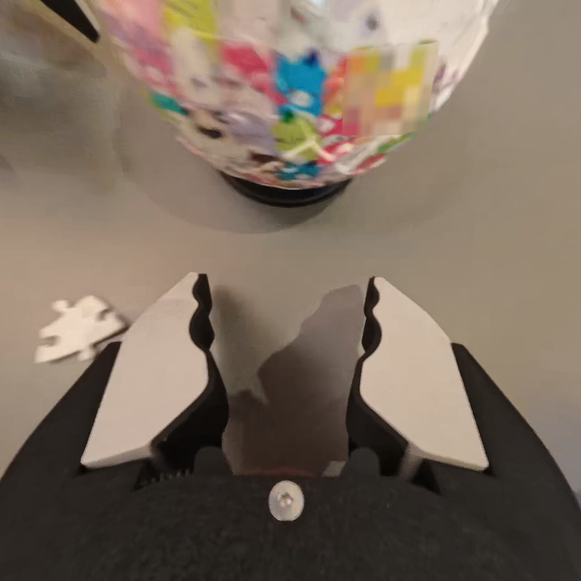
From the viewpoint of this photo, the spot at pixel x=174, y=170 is seventeen centimetres away.
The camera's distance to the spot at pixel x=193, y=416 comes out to seven centimetres.
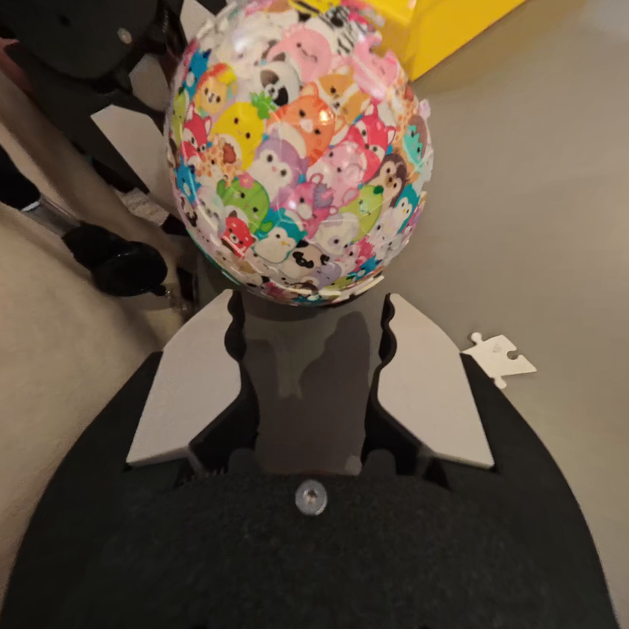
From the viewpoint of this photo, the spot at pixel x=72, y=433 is twelve centimetres away.
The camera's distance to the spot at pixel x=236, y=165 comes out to eight centimetres.
